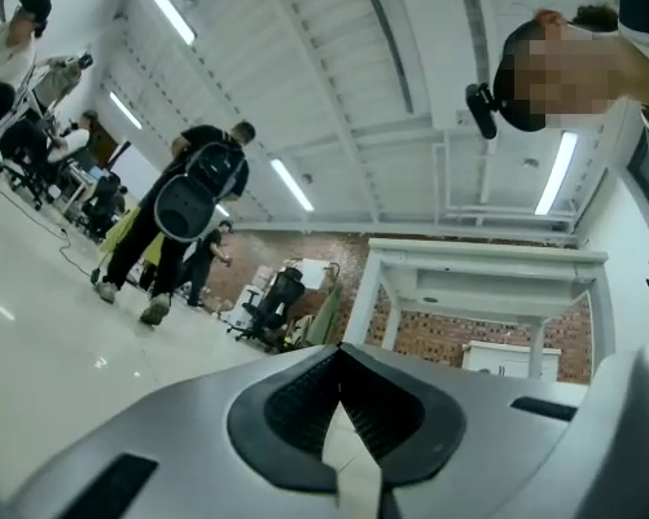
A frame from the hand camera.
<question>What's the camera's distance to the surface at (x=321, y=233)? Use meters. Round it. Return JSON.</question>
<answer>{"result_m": 4.16}</answer>
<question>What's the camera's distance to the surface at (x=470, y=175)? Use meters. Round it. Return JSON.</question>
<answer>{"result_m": 2.20}</answer>
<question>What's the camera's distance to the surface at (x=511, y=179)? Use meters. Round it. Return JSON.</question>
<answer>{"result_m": 1.92}</answer>
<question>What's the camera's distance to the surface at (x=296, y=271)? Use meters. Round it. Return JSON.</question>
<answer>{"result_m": 2.70}</answer>
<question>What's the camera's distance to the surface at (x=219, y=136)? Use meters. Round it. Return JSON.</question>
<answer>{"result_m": 1.17}</answer>
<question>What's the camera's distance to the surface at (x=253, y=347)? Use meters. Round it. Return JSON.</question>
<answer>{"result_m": 2.21}</answer>
